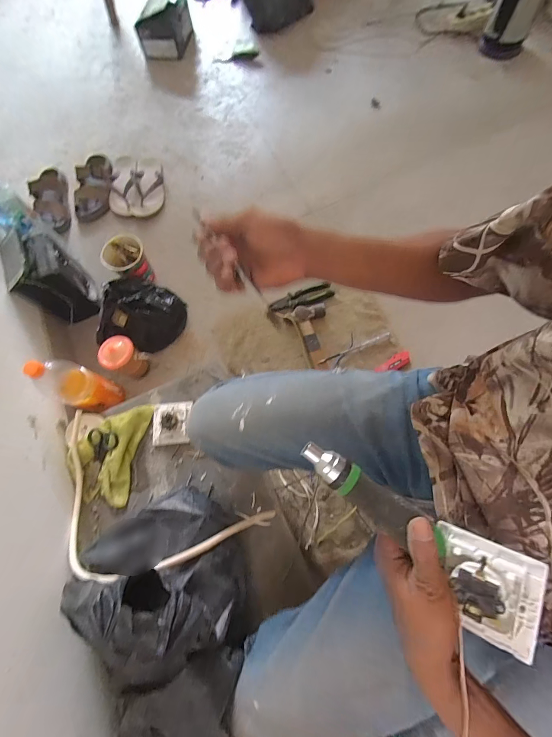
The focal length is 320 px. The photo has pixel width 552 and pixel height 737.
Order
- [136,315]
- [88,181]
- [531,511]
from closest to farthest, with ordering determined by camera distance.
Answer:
[531,511]
[136,315]
[88,181]

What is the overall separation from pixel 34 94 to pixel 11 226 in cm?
103.0

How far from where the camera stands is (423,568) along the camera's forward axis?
0.272 meters

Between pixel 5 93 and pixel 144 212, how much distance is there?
1.001 meters

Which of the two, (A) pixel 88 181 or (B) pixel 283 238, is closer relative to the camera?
(B) pixel 283 238

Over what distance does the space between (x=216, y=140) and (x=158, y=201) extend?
12.44 inches

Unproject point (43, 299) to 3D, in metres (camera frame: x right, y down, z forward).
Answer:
(-0.555, -0.164, 0.759)

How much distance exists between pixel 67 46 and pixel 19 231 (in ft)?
3.840

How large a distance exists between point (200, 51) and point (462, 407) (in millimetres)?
1619

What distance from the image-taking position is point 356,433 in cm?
45.9

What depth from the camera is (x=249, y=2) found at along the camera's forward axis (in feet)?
4.139

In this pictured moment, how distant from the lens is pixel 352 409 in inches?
18.06

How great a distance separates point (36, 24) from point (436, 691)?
222.6 cm

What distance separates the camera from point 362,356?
31.78 inches

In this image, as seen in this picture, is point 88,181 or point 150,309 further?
point 88,181

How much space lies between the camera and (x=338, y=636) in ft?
1.371

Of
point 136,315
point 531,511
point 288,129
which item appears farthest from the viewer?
point 288,129

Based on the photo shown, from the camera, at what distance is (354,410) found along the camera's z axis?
457 millimetres

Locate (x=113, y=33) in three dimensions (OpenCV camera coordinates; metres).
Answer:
(-0.639, -1.321, 1.255)

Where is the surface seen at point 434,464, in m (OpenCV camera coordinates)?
(0.202, 0.123, 0.407)

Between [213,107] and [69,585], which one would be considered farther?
[213,107]

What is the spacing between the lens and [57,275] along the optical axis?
2.493 ft

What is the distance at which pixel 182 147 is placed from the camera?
104.3 centimetres
